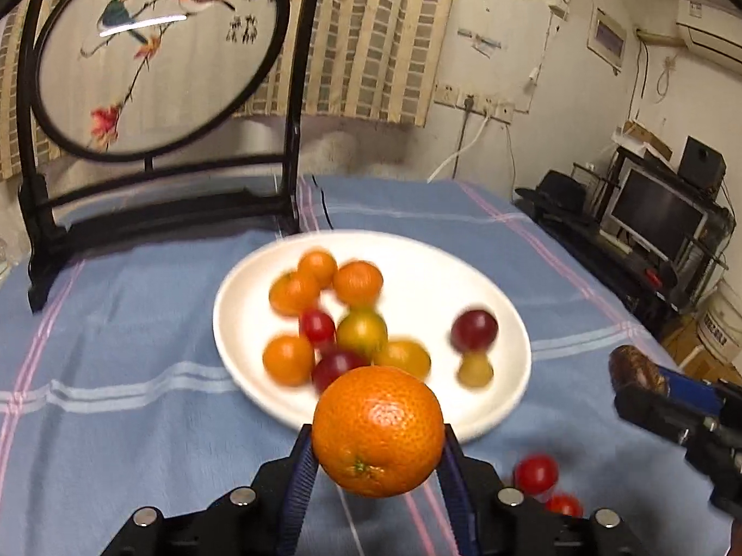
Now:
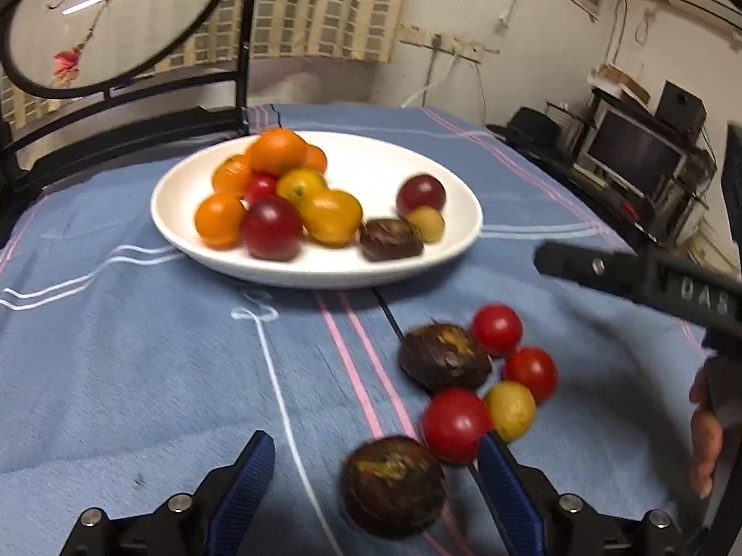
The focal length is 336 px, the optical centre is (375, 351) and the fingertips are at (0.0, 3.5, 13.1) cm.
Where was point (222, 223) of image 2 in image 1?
[292, 367]
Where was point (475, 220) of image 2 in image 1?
[525, 358]
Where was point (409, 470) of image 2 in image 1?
out of view
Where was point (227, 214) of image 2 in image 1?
[297, 357]
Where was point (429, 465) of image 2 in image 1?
out of view
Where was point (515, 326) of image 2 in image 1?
[552, 474]
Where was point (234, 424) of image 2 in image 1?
out of view
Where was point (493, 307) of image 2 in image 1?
[535, 459]
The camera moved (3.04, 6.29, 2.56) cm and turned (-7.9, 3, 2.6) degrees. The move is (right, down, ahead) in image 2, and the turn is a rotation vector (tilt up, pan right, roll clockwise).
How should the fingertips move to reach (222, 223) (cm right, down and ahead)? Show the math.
Match in image 1: (292, 367)
Lens distortion: too large to triangulate
Depth by eye ≈ 17.6 cm
Right of the camera ≈ -9.2 cm
Down from the camera ≈ -7.7 cm
Offset = (right, down, depth) - fingertips = (-9.2, -7.7, 17.6) - (0.0, 3.5, 13.1) = (-9.2, -11.2, 4.5) cm
Between the fingers? no
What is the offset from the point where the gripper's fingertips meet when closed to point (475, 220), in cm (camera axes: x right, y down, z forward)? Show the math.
Match in image 1: (525, 358)
Lens distortion: too large to triangulate
Depth by eye ≈ 22.2 cm
Right of the camera ≈ 7.3 cm
Down from the camera ≈ -9.5 cm
Offset = (right, down, depth) - fingertips = (7.3, -9.5, 22.2) - (0.0, 3.5, 13.1) = (7.3, -13.0, 9.1) cm
Between the fingers? no
